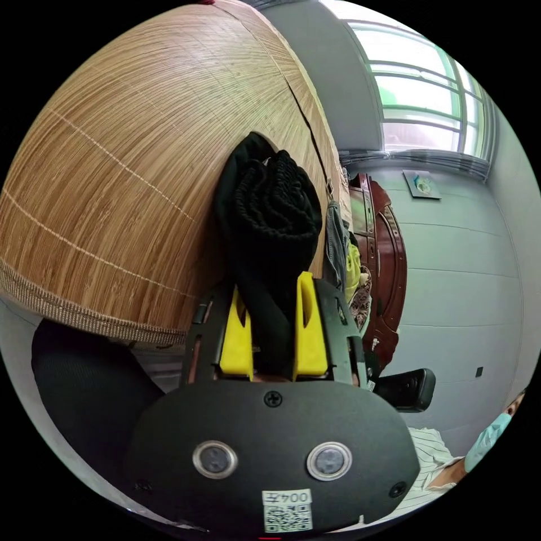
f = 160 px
between the point at (164, 247) and the point at (375, 297) which is further from camera
The point at (375, 297).
If you stretched a string from the point at (128, 262) straight to the point at (130, 299), how long would it be?
I get 33 mm.
Tell me how far it is between the point at (152, 293) and the point at (164, 247).
roughly 48 mm
In this picture, how far from the camera is the point at (152, 293)?
It's 128 mm away.
How long would a straight line from the point at (335, 191) to the point at (134, 336) be?
Roughly 1455 mm.
